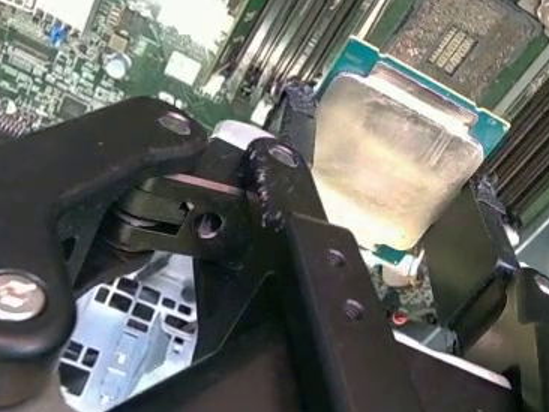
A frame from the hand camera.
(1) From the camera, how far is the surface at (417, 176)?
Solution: 14.4 centimetres.
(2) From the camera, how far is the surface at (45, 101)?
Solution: 28.3 centimetres.
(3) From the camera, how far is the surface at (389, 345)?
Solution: 7.5 centimetres.
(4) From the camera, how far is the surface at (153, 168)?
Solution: 9.8 centimetres.
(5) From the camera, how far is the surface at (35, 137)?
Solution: 8.8 centimetres.
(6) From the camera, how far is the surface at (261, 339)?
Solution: 7.7 centimetres.
